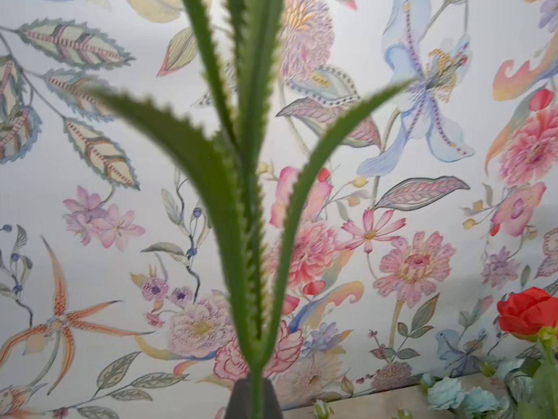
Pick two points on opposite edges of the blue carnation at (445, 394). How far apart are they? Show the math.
Actual size: about 6.3 cm
Opposite edges: (429, 403), (461, 387)
Size in the image = sqrt((461 - 429)^2 + (403 - 387)^2) = 36 px
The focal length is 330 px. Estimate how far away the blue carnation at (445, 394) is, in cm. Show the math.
Distance = focal length * actual size / size in the image = 330 * 6.3 / 36 = 57.8 cm
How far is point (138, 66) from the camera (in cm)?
35.3
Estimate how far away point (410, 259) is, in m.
0.55
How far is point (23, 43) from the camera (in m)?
0.32
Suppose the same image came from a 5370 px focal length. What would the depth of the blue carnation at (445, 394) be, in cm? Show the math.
Distance = focal length * actual size / size in the image = 5370 * 6.3 / 36 = 939.8 cm
